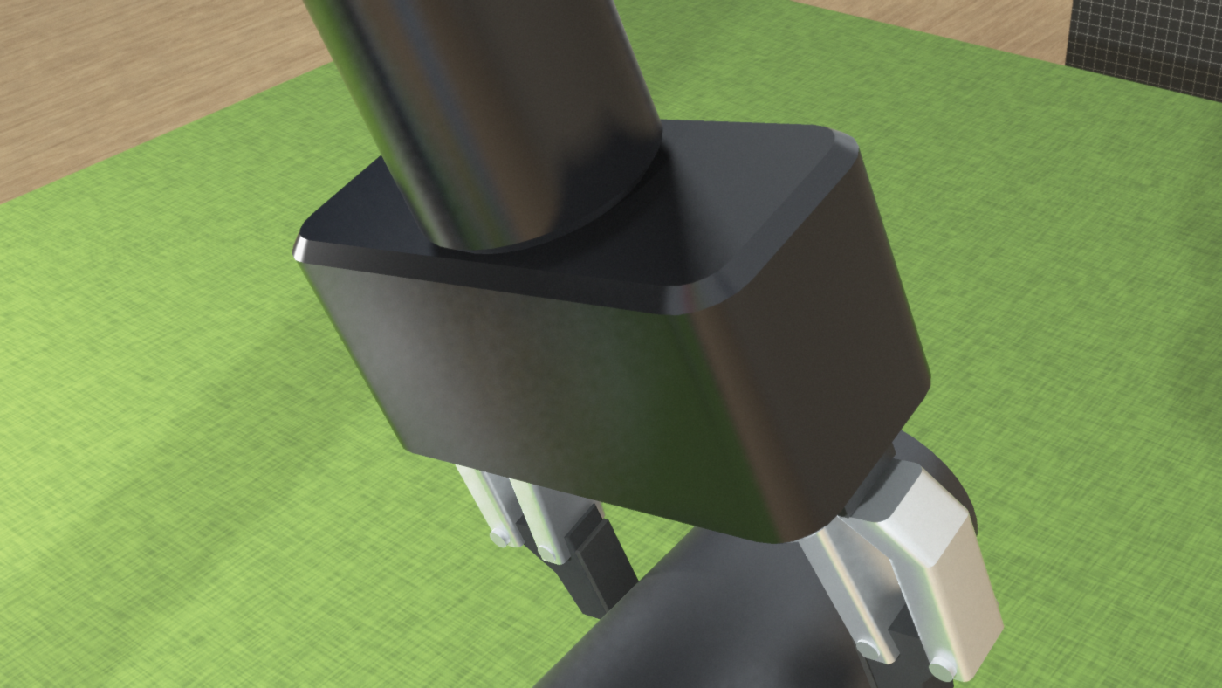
depth of pixel (x=551, y=397)
a: 2.4 inches
b: 4.9 inches
c: 10.2 inches
c
depth of pixel (x=1029, y=184)
a: 74.1 inches
b: 33.3 inches
c: 22.3 inches
d: 49.7 inches
d
depth of pixel (x=534, y=333)
a: 1.5 inches
b: 9.8 inches
c: 2.8 inches
d: 5.3 inches
b
depth of pixel (x=435, y=230)
a: 19.5 inches
b: 5.0 inches
c: 2.5 inches
d: 9.9 inches
d
depth of pixel (x=648, y=254)
a: 25.8 inches
b: 18.3 inches
c: 13.0 inches
d: 9.2 inches
d
